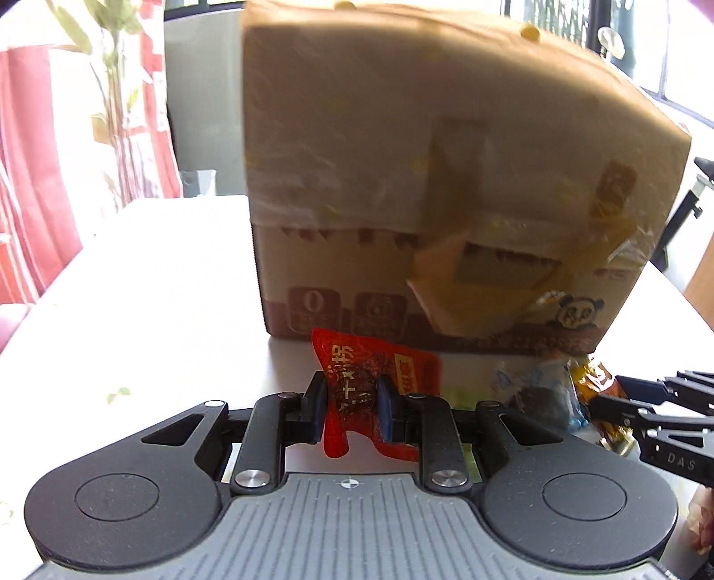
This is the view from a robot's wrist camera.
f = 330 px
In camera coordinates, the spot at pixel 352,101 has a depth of 13.7 cm.
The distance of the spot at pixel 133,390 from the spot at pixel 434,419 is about 21.2 cm.
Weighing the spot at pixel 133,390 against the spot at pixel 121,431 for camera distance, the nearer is the spot at pixel 121,431.
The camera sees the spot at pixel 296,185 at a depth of 16.9 cm.
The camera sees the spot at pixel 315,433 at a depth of 9.9 cm.
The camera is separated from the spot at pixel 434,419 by 8.9 cm.
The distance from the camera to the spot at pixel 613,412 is 17.0 cm.
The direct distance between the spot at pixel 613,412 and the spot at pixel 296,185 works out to 25.3 cm.
